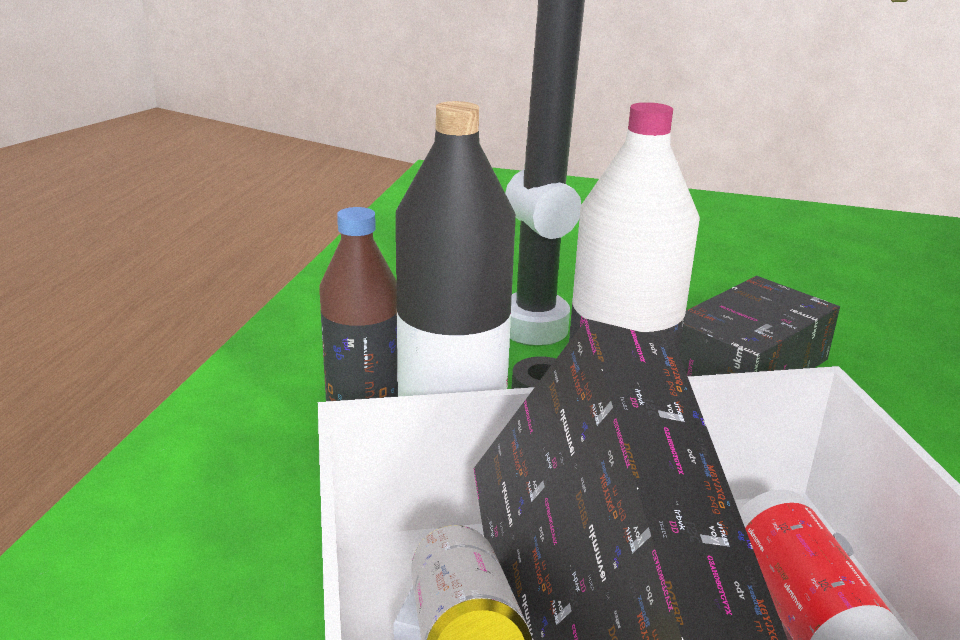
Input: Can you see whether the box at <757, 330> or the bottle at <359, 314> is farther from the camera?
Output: box
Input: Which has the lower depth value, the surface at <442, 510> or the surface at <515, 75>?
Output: surface at <442, 510>
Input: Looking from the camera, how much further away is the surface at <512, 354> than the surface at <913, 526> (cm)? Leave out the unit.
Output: 33.7
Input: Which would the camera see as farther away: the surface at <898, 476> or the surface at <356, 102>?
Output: surface at <356, 102>
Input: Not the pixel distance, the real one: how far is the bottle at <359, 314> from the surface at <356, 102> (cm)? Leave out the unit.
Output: 332.6
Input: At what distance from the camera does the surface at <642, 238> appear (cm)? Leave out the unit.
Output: 63.7
